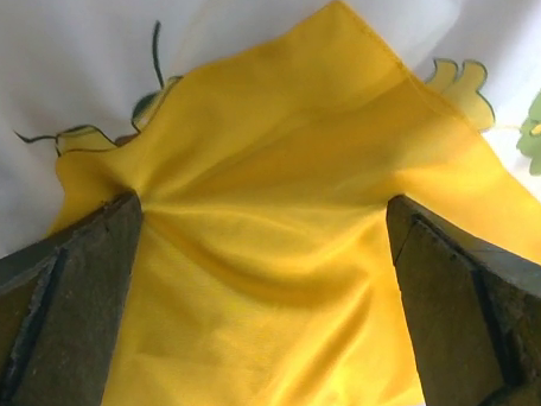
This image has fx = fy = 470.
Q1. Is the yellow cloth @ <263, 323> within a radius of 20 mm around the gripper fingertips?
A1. Nope

